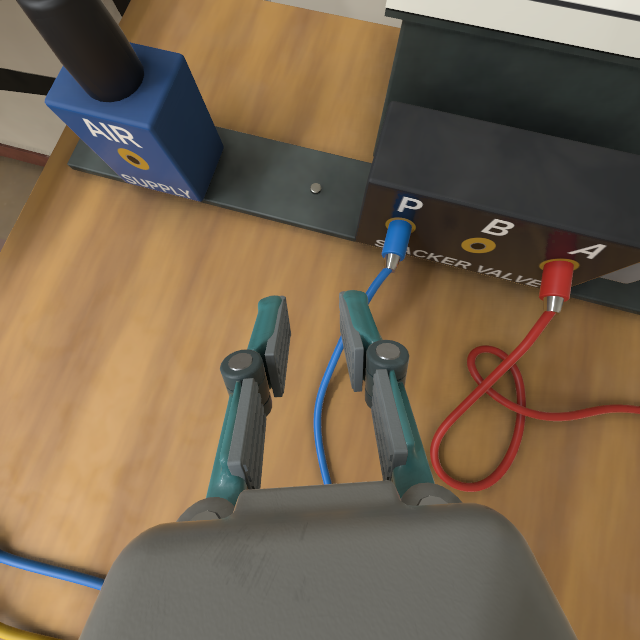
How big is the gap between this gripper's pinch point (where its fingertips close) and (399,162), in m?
0.115

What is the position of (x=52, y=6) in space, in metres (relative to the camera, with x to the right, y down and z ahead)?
(-0.128, -0.149, 0.137)

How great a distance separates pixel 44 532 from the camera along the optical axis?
0.216 metres

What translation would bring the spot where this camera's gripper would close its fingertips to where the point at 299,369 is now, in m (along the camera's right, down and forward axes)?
(-0.014, 0.035, 0.099)

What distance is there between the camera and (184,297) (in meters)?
0.248

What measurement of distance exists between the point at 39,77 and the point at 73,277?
310 mm

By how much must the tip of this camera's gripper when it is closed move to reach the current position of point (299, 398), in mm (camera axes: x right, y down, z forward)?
(-14, 58, 95)

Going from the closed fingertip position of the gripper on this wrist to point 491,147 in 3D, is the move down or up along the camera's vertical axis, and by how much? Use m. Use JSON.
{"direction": "up", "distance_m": 0.107}

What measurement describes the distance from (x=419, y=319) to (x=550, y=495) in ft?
0.527

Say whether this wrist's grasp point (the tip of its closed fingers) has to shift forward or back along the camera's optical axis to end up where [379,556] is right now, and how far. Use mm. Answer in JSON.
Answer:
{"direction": "back", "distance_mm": 92}

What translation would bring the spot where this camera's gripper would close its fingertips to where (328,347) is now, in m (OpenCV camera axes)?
(0.010, 0.018, 0.102)

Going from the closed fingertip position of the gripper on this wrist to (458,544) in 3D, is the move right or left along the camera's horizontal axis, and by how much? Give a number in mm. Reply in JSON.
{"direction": "right", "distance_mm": 24}

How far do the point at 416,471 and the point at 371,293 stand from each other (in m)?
0.133

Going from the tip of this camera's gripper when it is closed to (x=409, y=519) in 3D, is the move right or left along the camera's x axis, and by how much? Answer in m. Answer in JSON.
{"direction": "right", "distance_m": 0.018}

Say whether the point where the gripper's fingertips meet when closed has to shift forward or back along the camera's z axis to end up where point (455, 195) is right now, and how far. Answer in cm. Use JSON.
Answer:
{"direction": "forward", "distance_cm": 2.9}

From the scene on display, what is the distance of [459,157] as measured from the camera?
0.170m

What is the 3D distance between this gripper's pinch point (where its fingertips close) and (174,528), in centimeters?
9.4

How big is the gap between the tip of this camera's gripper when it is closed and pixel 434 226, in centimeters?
11.8

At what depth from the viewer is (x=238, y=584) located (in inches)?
1.68

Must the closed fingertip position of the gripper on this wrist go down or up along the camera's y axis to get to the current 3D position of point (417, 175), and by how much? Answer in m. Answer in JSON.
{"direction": "up", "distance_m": 0.089}
